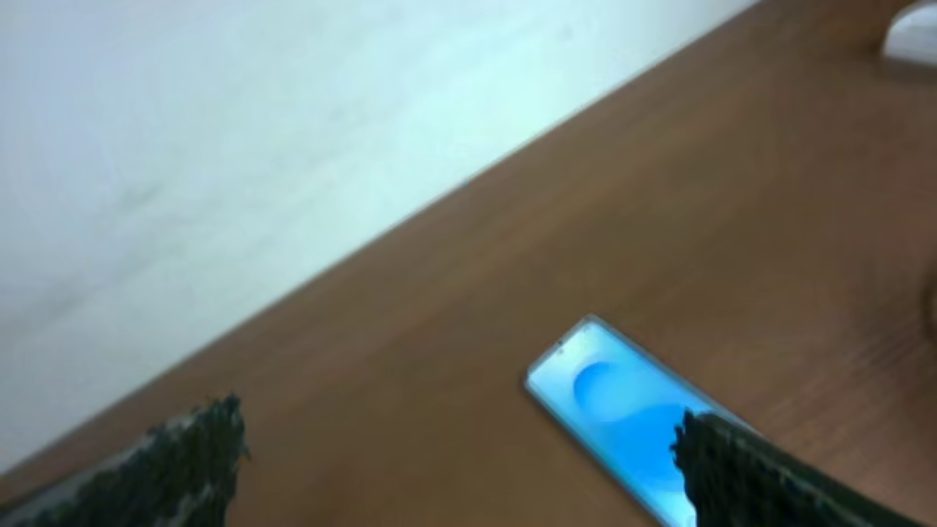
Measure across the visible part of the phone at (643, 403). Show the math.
Physical size ≈ 8.1 cm
Endpoints: (600, 463), (669, 368)
Size in the image = √((669 − 600)² + (463 − 368)²) = 117 px
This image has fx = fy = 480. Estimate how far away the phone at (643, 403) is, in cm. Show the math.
Depth = focal length × physical size ÷ size in the image = 480 × 8.1 ÷ 117 = 33.2 cm
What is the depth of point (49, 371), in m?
0.452
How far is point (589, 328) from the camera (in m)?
0.367
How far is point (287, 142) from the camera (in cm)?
44.7
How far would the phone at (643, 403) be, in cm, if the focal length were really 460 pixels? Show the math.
Depth = focal length × physical size ÷ size in the image = 460 × 8.1 ÷ 117 = 31.8 cm
